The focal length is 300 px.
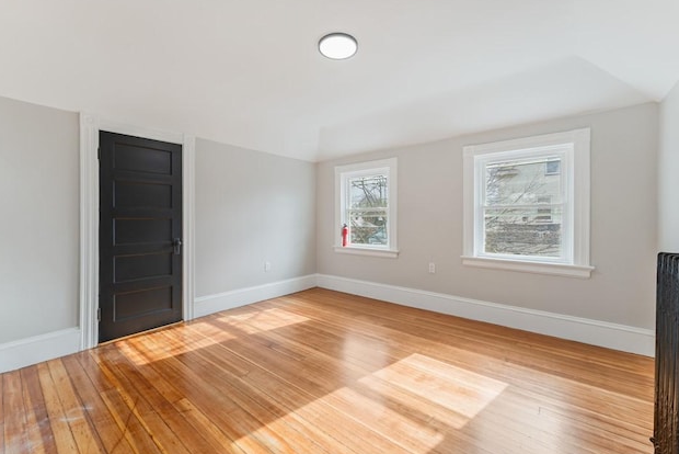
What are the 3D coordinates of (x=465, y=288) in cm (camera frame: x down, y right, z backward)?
(74, 150, -361)

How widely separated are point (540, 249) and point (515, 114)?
4.65 ft

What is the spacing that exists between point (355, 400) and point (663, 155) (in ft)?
10.0

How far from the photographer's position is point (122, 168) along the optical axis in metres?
2.96

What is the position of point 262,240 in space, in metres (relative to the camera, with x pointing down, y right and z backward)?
(0.19, -1.11, -4.32)

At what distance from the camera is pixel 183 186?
3.44m

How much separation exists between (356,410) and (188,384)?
3.97 ft

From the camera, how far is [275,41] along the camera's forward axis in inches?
89.4

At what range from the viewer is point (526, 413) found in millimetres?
1834

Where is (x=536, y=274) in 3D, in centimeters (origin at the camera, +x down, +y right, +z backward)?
(49, 203, -314)

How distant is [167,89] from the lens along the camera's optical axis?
2.82 m

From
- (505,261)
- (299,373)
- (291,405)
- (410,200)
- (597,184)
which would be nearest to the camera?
(291,405)

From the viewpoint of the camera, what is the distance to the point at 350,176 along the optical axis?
480 centimetres

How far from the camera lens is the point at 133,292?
120 inches

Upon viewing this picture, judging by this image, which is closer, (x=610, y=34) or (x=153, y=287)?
(x=610, y=34)

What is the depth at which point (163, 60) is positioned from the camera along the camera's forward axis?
8.04 feet

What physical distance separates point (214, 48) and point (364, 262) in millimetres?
3237

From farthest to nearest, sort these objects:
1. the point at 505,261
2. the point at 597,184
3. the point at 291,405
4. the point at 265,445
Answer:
the point at 505,261 > the point at 597,184 > the point at 291,405 > the point at 265,445

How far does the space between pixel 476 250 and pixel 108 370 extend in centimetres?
371

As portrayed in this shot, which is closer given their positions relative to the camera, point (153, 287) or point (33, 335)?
point (33, 335)

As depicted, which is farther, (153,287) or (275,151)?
(275,151)

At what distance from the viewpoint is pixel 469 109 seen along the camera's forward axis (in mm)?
3162

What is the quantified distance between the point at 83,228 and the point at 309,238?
2.97 metres
